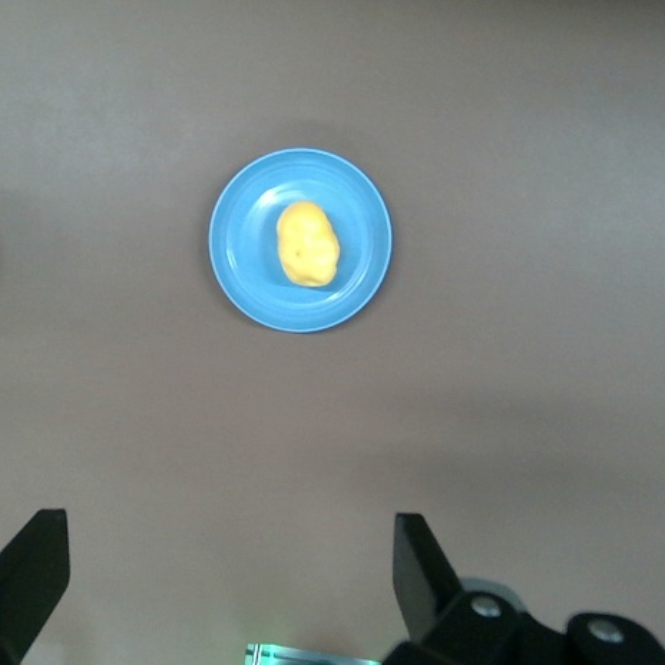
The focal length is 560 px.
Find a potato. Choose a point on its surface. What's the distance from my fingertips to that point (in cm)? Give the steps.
Where the fingertips would meet: pixel (236, 525), depth ~ 16.4 cm
Potato: pixel (308, 241), depth ~ 56.8 cm
Forward = object depth - fingertip depth = 56.8 - 16.4 = 40.4 cm
Right of the fingertips ~ 4.7 cm
Down from the fingertips ~ -14.3 cm
Total distance = sqrt(forward**2 + right**2 + down**2) = sqrt(40.4**2 + 4.7**2 + (-14.3)**2) = 43.1 cm
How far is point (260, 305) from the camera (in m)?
0.620
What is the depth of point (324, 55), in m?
0.590
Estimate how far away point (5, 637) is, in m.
0.115
